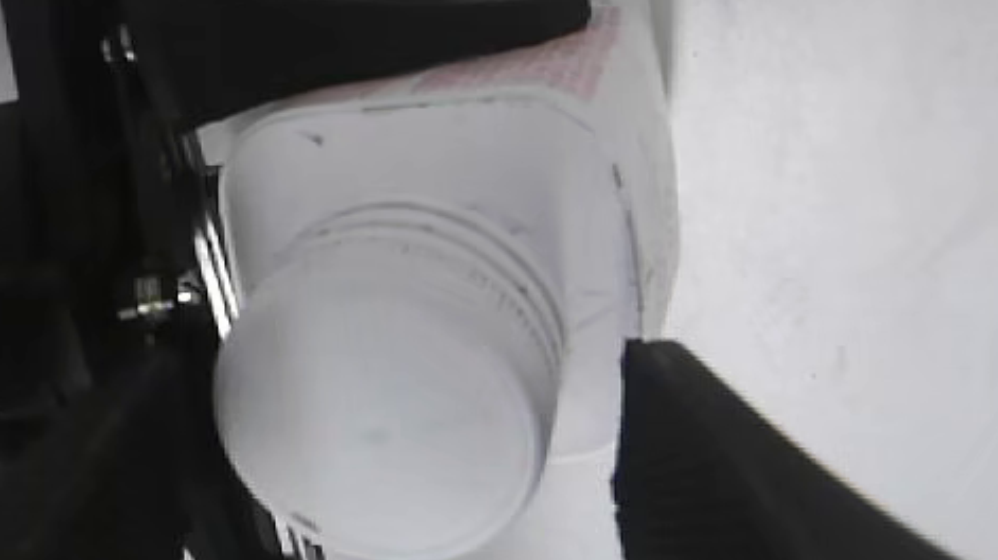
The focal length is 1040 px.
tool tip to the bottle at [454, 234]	0.024 m
